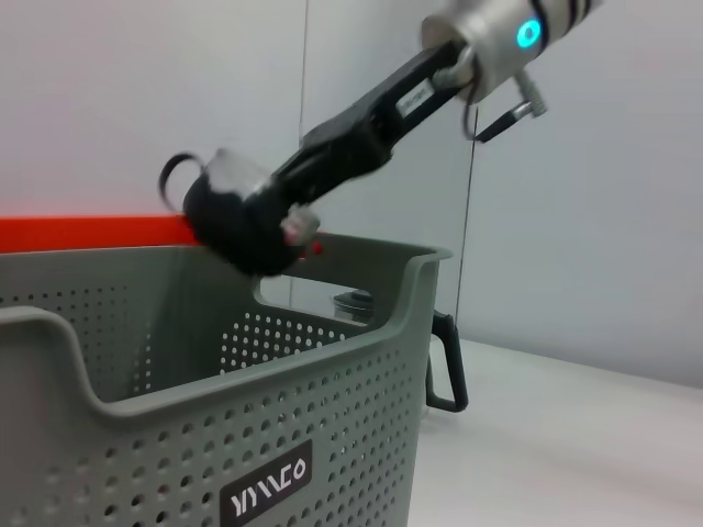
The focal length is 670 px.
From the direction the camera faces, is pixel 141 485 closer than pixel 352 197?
Yes

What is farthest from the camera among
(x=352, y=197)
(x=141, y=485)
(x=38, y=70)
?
(x=352, y=197)

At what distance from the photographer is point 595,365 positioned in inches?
36.90

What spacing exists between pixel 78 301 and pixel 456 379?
1.100ft

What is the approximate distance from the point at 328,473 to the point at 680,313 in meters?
0.713

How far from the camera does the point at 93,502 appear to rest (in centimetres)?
22.0

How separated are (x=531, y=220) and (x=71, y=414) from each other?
0.841 m

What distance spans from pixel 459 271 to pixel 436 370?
24.6 centimetres

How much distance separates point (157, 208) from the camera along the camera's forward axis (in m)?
0.546

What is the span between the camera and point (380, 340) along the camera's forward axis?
1.094ft

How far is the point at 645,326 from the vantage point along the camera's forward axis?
902 millimetres

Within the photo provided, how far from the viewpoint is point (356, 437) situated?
343 mm

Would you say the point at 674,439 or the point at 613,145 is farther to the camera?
the point at 613,145

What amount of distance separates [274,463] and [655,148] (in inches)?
30.44

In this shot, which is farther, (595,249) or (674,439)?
(595,249)

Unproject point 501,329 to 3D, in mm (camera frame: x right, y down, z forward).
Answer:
(233, 92, 997)

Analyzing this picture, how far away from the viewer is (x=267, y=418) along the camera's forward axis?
0.919 ft

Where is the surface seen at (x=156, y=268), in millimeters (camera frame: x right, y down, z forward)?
(-148, 0, 527)

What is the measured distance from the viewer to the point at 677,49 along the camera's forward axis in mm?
858

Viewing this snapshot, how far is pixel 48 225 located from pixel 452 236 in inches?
25.85

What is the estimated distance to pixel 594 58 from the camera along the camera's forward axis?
904 millimetres

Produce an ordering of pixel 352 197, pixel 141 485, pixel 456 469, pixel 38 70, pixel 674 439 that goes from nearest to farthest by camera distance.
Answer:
pixel 141 485, pixel 38 70, pixel 456 469, pixel 674 439, pixel 352 197

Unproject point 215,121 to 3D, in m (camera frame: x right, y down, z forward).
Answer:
(-0.112, -0.129, 0.587)
